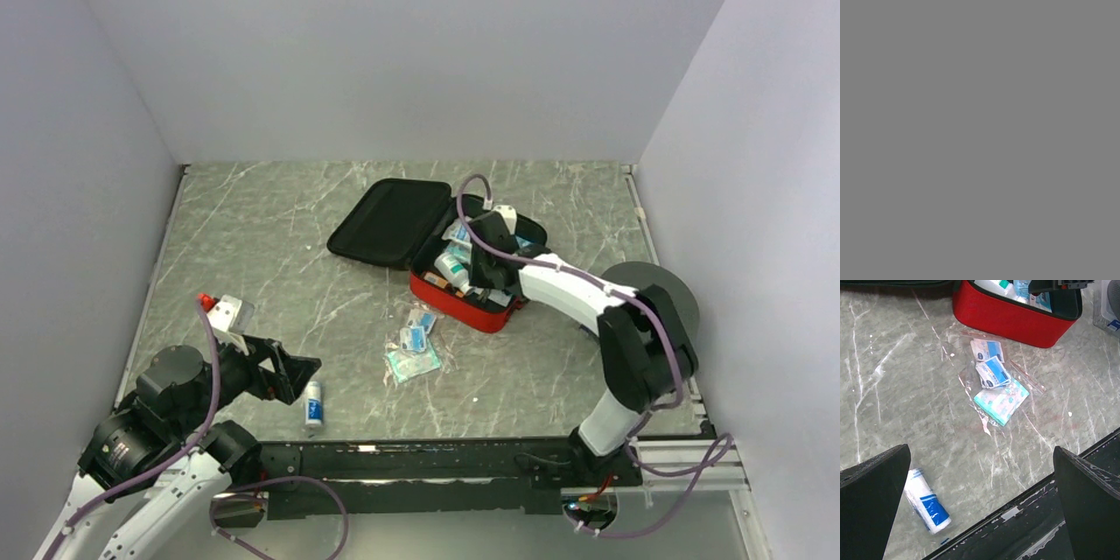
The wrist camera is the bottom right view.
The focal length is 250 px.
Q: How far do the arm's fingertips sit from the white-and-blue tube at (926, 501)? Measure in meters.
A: 0.195 metres
